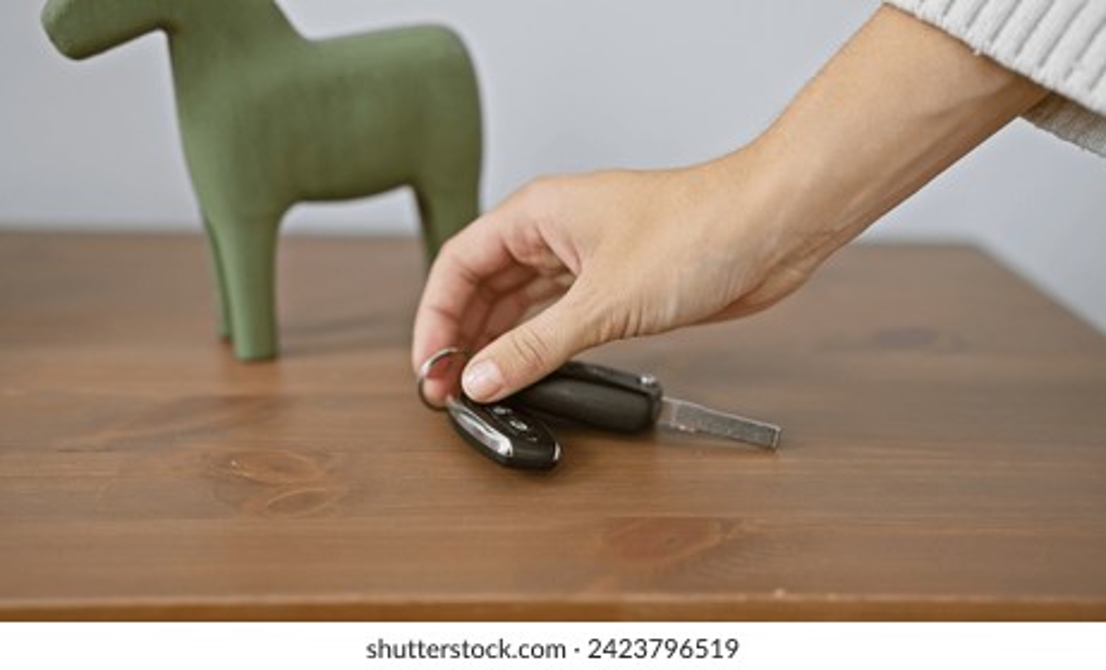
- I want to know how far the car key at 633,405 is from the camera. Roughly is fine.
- approximately 77 cm
